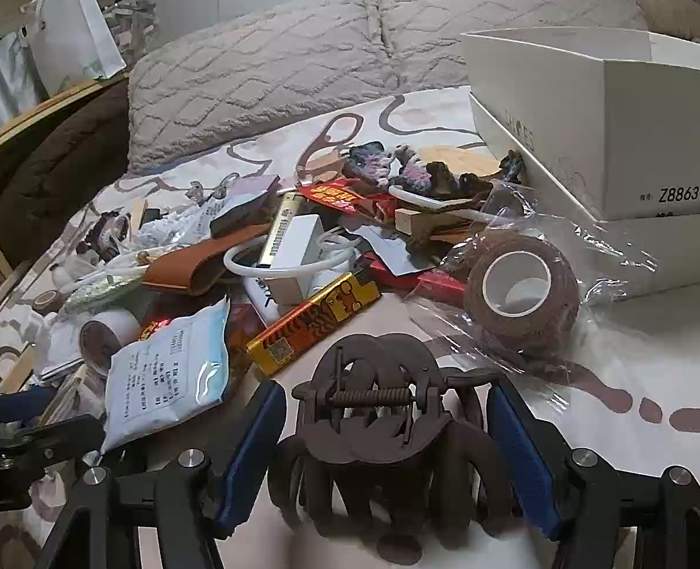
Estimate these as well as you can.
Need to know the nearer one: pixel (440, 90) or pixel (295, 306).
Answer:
Pixel (295, 306).
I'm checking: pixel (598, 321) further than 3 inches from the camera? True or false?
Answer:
True.
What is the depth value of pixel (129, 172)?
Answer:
28.8 inches.
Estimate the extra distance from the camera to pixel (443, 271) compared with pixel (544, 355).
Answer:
2.1 inches.
